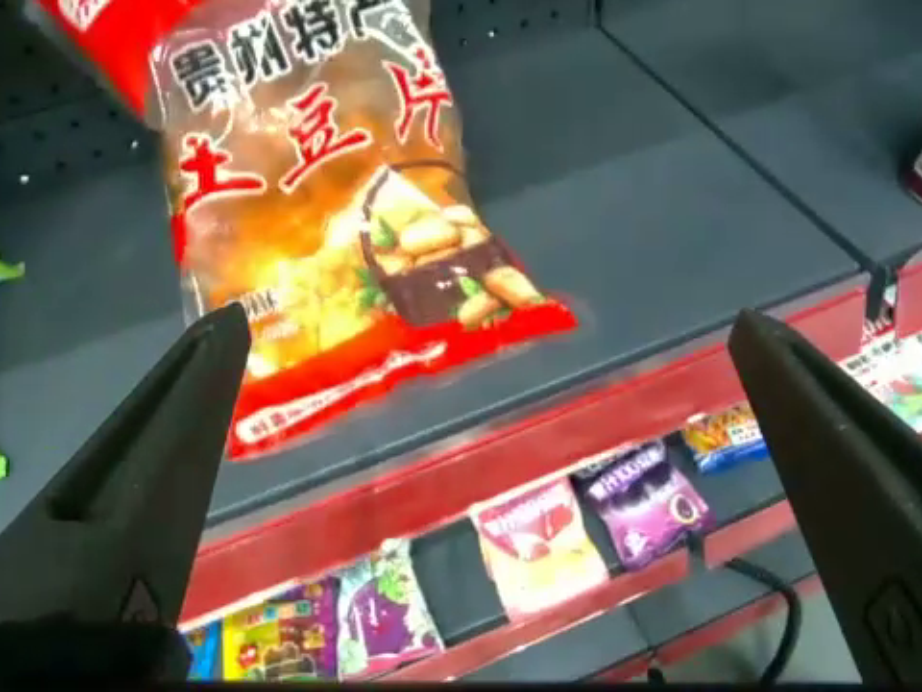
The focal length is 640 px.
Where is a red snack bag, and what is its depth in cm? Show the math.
Pixel: (291, 93)
Edge pixels: (173, 219), (452, 103)
Span in the image = sqrt((452 - 173)^2 + (219 - 103)^2) = 302 px
Actual span ≈ 14.3 cm
Depth = focal length * actual span / span in the image = 640 * 14.3 / 302 = 30.3 cm
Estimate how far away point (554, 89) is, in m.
0.45
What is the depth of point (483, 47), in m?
0.48
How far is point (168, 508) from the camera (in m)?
0.09
